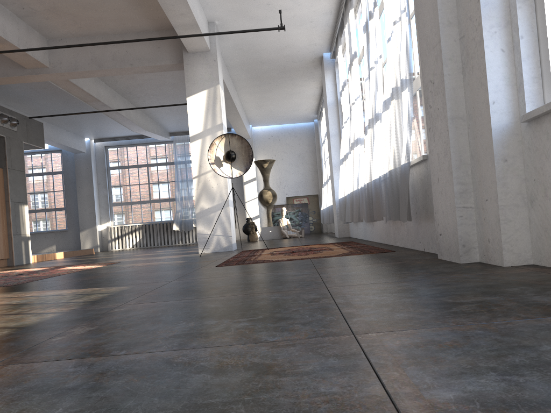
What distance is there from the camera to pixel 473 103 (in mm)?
3059

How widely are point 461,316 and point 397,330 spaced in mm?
266

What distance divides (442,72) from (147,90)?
995cm

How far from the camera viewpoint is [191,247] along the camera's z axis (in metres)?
12.2

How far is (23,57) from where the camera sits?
7.83 metres

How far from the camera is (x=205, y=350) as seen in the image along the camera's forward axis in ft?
4.61

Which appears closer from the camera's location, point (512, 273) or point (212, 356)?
point (212, 356)

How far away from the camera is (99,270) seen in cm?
571

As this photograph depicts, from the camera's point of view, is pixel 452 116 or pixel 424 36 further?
pixel 424 36

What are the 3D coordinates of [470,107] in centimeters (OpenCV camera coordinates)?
(114, -72, 311)

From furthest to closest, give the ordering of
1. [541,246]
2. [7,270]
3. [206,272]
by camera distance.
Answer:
[7,270]
[206,272]
[541,246]

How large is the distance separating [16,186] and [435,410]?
11.4 metres

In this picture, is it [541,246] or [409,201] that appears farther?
[409,201]

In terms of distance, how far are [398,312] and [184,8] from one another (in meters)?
6.14

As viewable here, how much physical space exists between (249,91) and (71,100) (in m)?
4.50

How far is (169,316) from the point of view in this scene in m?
2.06

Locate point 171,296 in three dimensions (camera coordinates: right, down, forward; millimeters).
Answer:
(-714, 456, 2747)

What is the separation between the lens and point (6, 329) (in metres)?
2.08

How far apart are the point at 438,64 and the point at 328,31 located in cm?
633

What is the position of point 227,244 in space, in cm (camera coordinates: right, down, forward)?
(-117, 48, 817)

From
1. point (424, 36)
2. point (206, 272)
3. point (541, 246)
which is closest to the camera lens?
point (541, 246)

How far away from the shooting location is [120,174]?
17036mm

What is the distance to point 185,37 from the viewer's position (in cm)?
758
